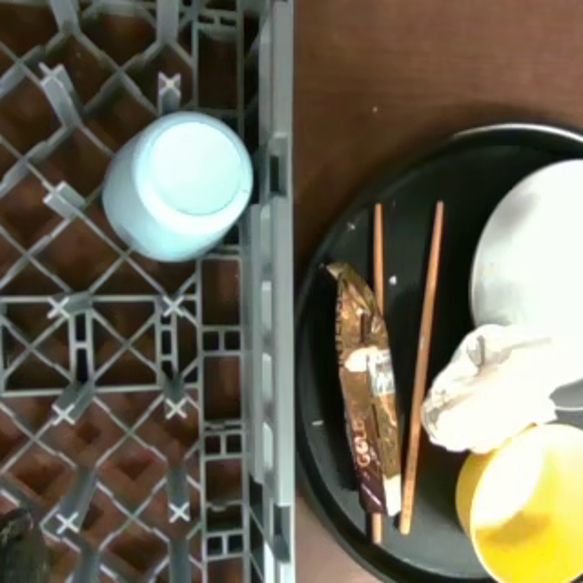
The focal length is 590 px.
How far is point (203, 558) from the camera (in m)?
0.382
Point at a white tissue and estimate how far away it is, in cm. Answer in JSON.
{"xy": [489, 398], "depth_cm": 39.1}
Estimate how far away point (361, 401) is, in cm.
39.2
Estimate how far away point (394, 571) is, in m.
0.425
